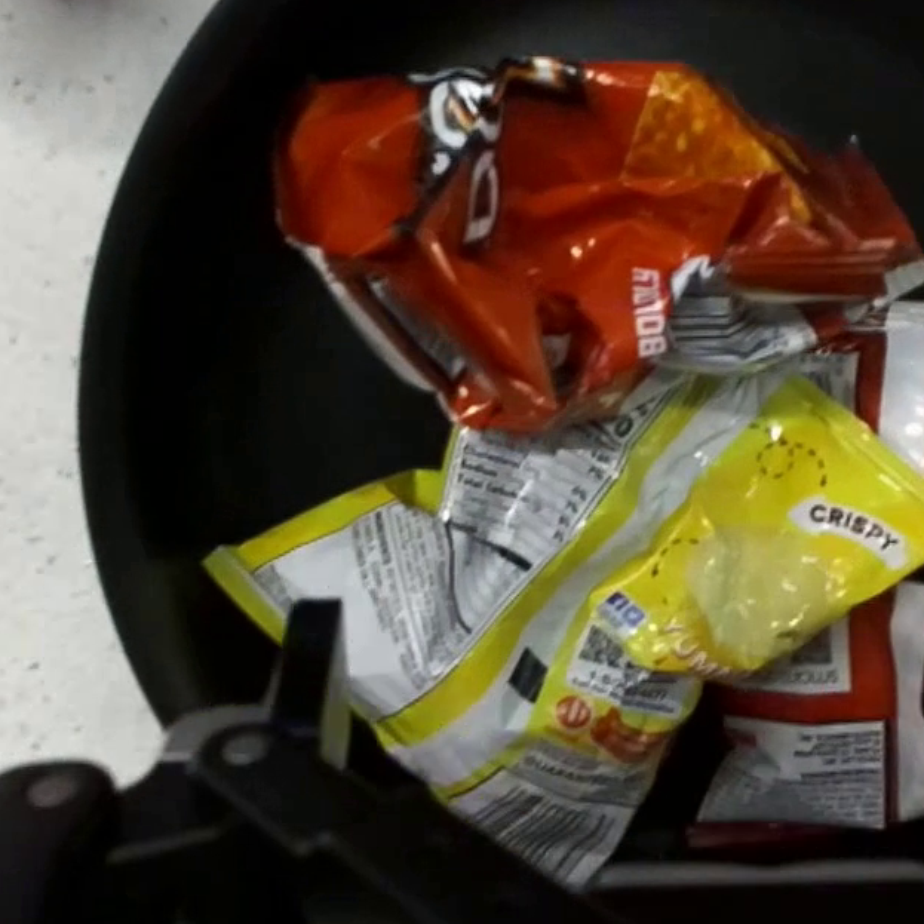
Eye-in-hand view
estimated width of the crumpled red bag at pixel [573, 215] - 6.4 cm
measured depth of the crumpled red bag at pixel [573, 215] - 21.0 cm
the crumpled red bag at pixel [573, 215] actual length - 11.9 cm
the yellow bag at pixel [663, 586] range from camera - 24.8 cm
